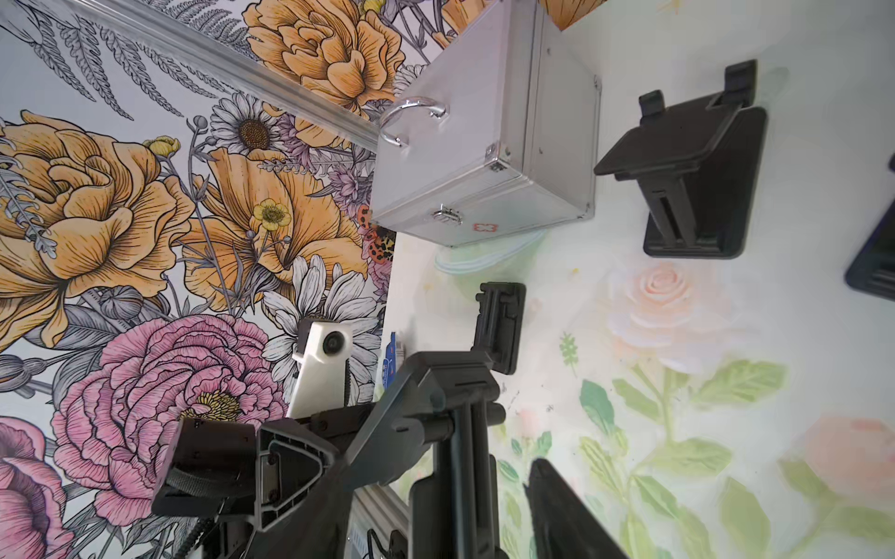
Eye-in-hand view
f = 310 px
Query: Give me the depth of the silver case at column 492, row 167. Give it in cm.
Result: approx. 27.1 cm
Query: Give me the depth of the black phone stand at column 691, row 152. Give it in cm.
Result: approx. 18.9 cm
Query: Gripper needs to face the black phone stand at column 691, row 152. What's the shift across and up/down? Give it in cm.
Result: 15.0 cm right; 7.4 cm up
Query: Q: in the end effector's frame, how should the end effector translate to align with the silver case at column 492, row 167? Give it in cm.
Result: 4.3 cm right; 5.6 cm up
